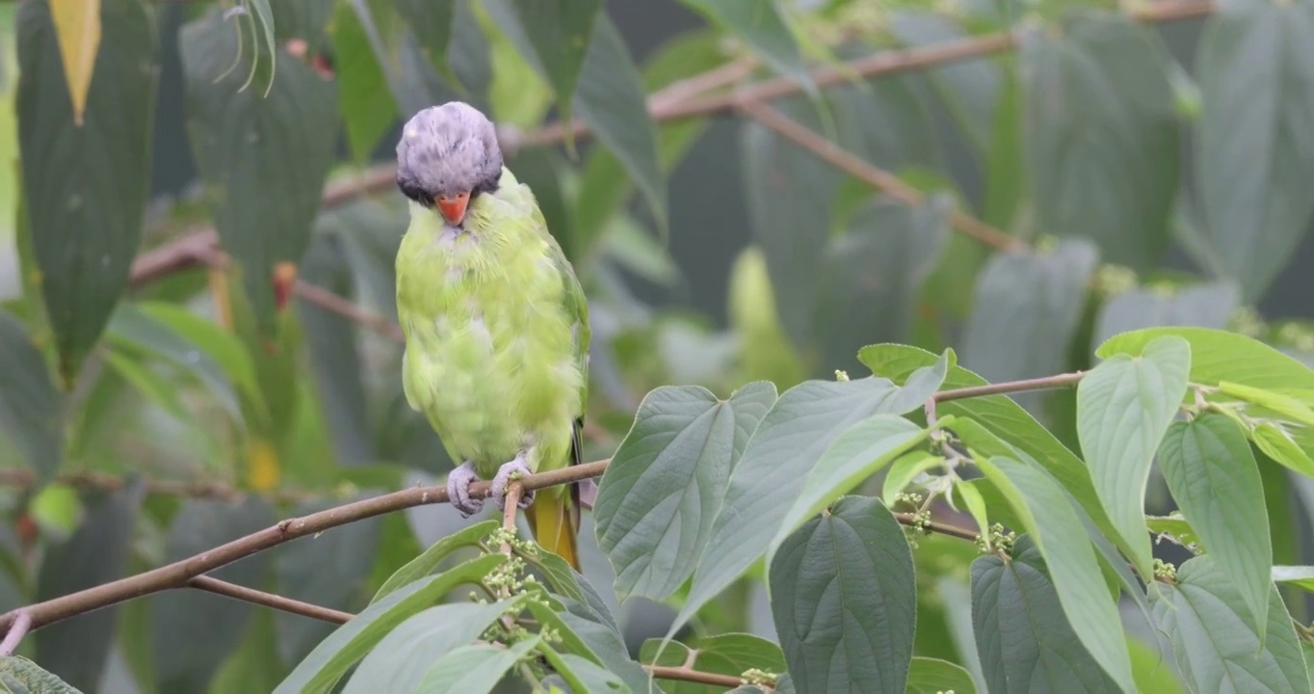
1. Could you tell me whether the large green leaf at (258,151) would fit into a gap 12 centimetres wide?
yes
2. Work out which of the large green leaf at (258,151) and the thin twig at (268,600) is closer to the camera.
the thin twig
